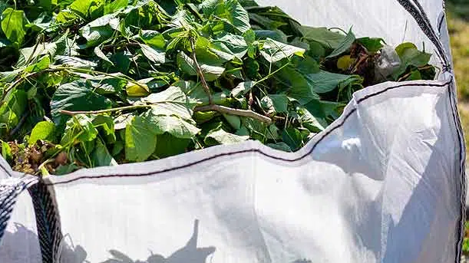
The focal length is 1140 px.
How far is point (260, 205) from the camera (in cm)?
181.0
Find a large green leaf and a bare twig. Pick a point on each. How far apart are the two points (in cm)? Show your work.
Large green leaf: at (75, 100), depth ≈ 207.0 cm
Bare twig: at (106, 110), depth ≈ 205.1 cm
Gap in the image plane ≈ 5.9 cm
Depth gap = 207.0 - 205.1 = 1.9 cm
Straight-line distance = sqrt(gap in the image plane^2 + depth gap^2) = sqrt(5.9^2 + 1.9^2) = 6.2 cm
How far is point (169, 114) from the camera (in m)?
2.029
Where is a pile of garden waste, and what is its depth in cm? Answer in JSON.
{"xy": [151, 67], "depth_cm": 221.8}
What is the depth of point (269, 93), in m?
2.234
